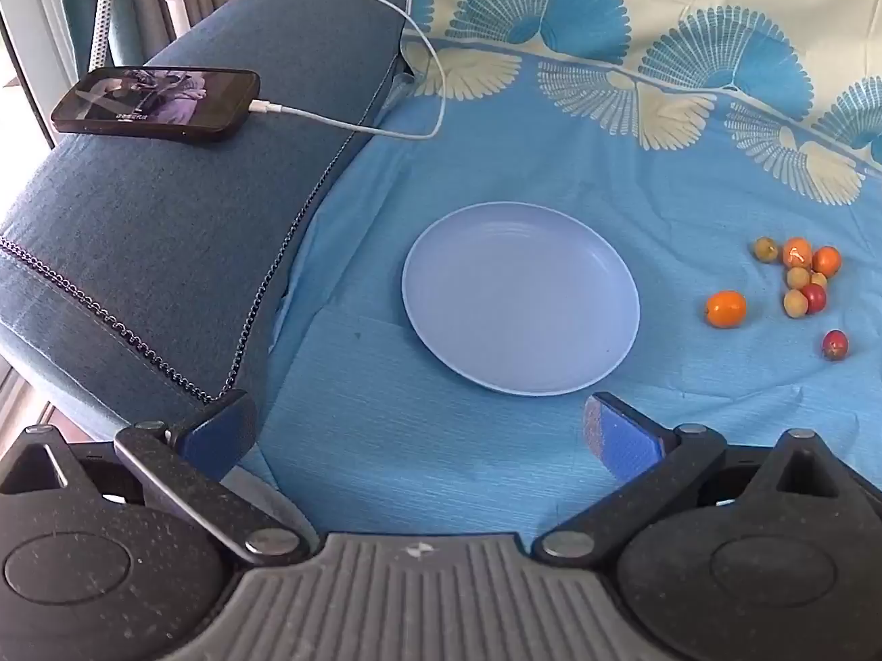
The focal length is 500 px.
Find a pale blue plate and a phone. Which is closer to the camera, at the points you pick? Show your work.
Pale blue plate: at (521, 299), depth ≈ 40.3 cm
Phone: at (157, 103), depth ≈ 30.1 cm
Compare the depths: 30.1 < 40.3
Answer: phone
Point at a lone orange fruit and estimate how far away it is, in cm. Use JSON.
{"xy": [726, 309], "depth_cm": 38.2}
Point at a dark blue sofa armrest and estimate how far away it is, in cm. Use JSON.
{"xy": [168, 228], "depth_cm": 27.1}
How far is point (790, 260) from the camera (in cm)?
42.3
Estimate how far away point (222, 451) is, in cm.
11.0
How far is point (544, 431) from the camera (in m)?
0.330
